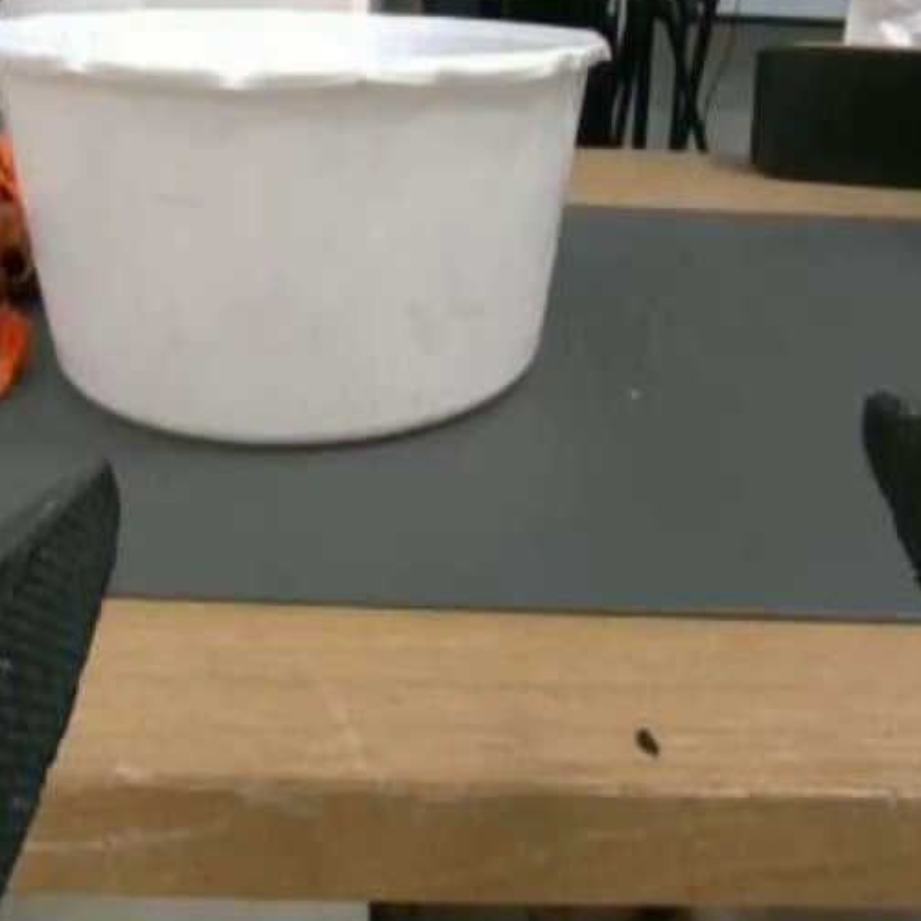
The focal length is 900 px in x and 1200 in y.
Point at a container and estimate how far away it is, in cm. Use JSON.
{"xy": [297, 210], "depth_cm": 24.4}
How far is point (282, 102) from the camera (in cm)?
23.1
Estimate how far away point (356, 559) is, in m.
0.23
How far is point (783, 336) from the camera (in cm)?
38.1
